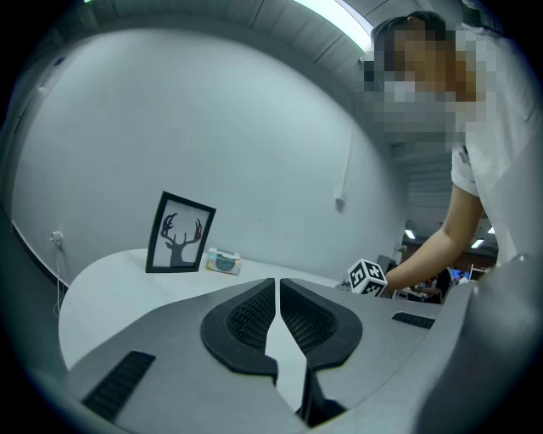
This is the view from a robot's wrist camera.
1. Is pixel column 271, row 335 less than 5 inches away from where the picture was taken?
No.
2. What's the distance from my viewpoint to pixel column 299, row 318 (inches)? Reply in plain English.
Looking through the camera, pixel column 299, row 318 is about 3.0 inches away.
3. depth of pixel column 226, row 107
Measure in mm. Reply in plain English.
Pixel column 226, row 107 sits 549 millimetres from the camera.
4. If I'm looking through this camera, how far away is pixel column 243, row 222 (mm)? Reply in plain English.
The distance from the camera to pixel column 243, row 222 is 634 millimetres.
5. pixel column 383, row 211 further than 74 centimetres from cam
Yes.
